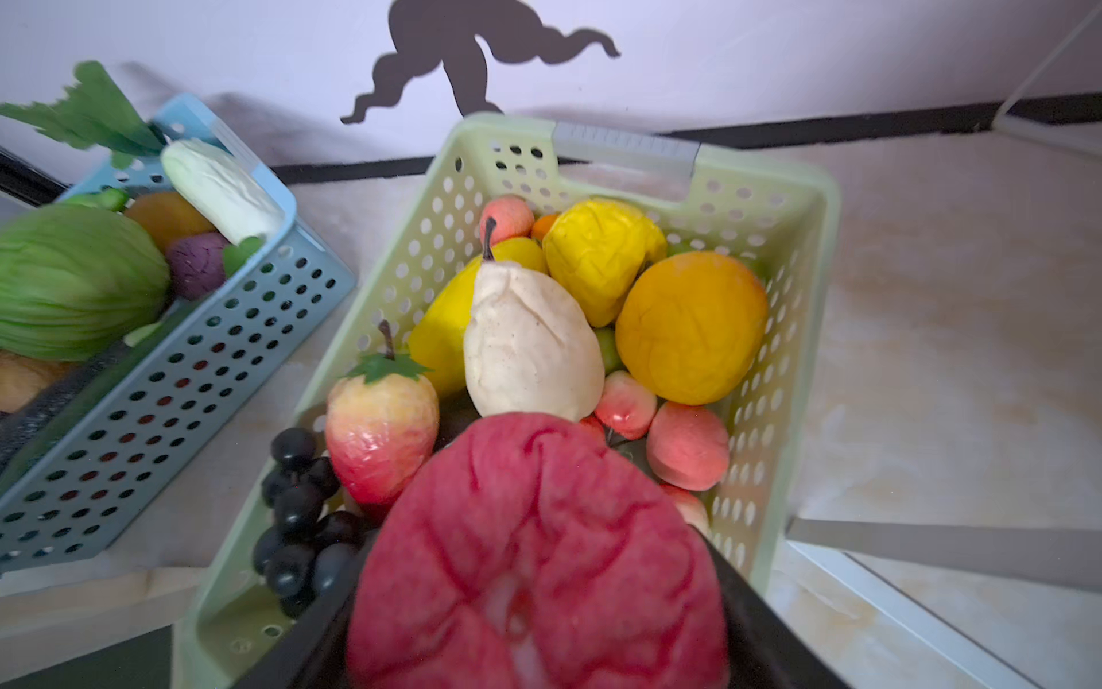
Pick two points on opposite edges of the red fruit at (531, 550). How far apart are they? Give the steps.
Actual span ≈ 5.9 cm
Opposite edges: (372, 550), (706, 550)
Span in pixels = 706 − 372 = 334 px
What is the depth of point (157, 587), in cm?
26.0
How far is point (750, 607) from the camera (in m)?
0.066
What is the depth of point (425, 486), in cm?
7.4
